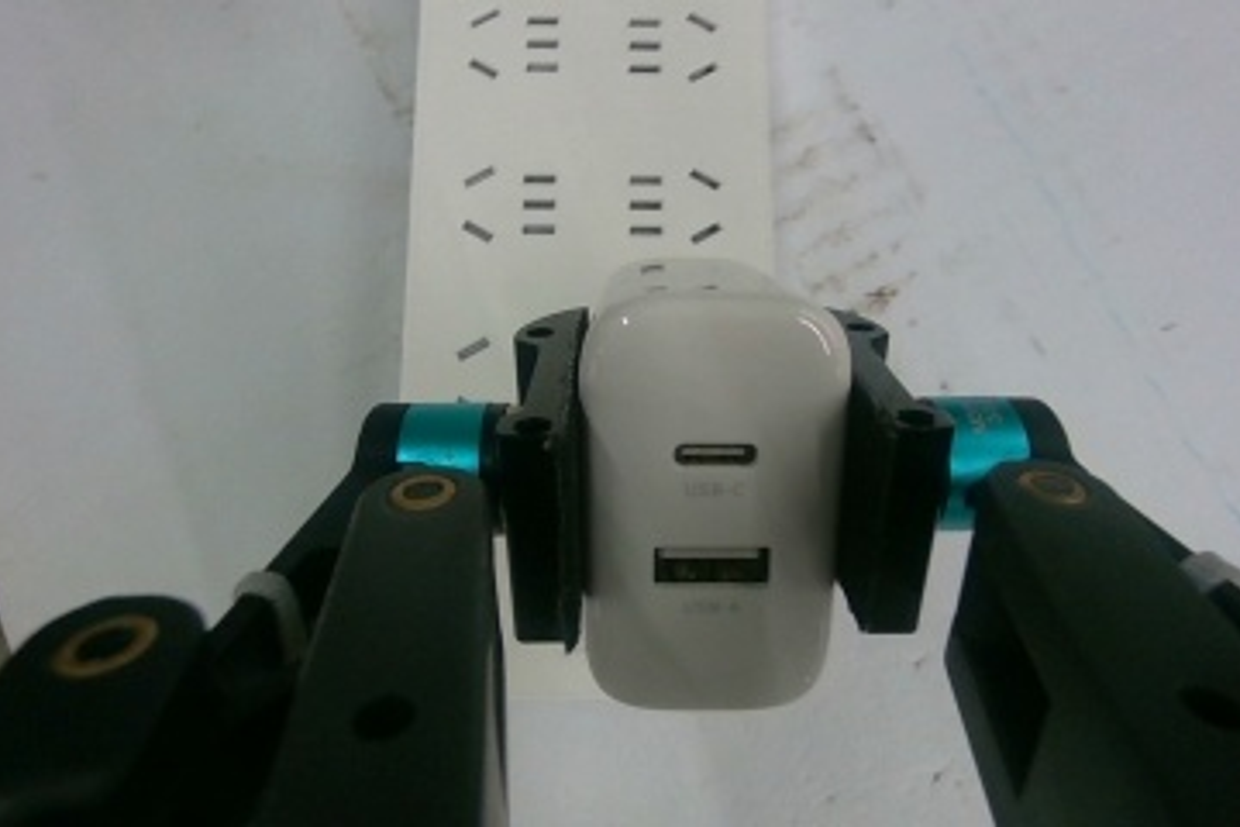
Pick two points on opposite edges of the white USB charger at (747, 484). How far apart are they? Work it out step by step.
Real size: about 3.2 cm
Edges: (589, 482), (837, 486)
Size in the image = sqrt((837 - 589)^2 + (486 - 482)^2) = 248 px
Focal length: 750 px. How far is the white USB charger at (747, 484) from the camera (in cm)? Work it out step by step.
Distance = focal length * real size / size in the image = 750 * 3.2 / 248 = 9.7 cm
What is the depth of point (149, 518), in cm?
19.2
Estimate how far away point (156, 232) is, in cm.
20.4
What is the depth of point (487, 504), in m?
0.07
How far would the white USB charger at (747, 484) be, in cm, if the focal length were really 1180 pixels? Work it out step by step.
Distance = focal length * real size / size in the image = 1180 * 3.2 / 248 = 15.2 cm
